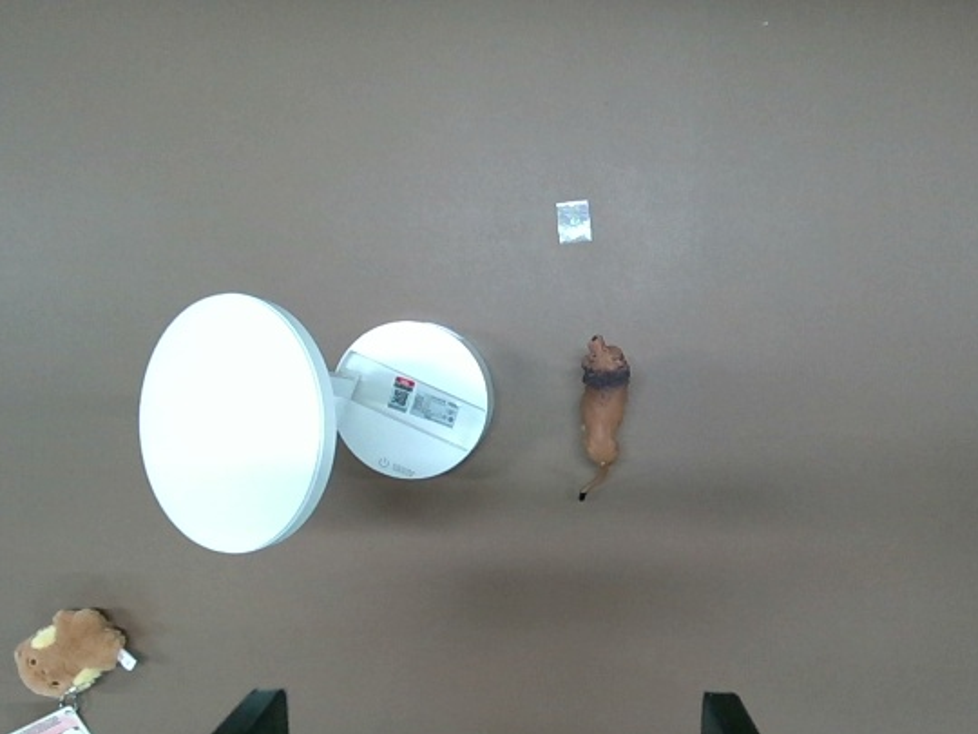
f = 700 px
Q: To hide the small brown plush at pixel (78, 647), which half of the photo should you cover, the right or left?
A: Left
Q: Does dragging the small brown plush at pixel (78, 647) rightward take it away from the middle of the image?
A: No
Q: If a hook dragged the white round-based stand at pixel (243, 408) horizontally until it lined up with the picture's centre, would it move right or left?
A: Right
